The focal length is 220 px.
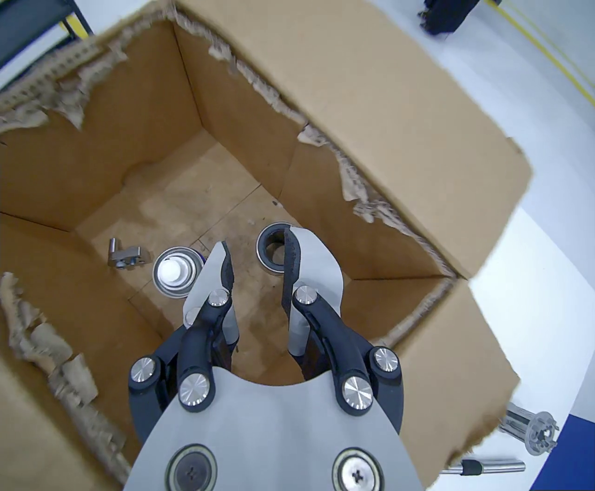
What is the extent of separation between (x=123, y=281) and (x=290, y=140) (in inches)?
9.81

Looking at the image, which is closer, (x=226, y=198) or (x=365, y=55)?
(x=365, y=55)

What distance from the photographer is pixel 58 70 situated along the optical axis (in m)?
0.140

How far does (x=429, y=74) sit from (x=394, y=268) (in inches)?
6.21

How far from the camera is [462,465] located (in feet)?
0.884

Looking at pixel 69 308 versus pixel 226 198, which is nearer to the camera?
pixel 69 308

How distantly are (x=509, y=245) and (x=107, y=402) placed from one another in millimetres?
522

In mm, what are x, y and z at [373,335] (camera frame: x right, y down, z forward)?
(59, 67, 152)

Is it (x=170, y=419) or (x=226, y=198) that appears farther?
(x=226, y=198)

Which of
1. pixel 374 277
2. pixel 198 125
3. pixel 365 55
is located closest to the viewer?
pixel 365 55

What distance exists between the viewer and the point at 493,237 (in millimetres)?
145

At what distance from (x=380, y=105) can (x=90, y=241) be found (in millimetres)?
335

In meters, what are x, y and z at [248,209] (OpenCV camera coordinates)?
(-0.052, -0.037, 0.294)

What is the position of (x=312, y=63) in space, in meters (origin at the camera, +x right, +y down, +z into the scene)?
(0.017, -0.123, 0.152)

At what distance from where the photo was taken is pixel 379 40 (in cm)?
16.1

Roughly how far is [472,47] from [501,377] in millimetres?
2154

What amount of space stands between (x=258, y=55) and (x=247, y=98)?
36 mm

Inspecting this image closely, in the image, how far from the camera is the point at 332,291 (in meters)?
0.089

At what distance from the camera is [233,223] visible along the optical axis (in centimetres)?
28.9

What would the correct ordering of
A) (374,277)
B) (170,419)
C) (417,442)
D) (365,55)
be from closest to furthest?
(170,419), (417,442), (365,55), (374,277)

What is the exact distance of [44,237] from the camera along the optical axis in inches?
8.13

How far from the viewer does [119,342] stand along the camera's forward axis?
187mm

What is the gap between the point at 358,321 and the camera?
0.189 m
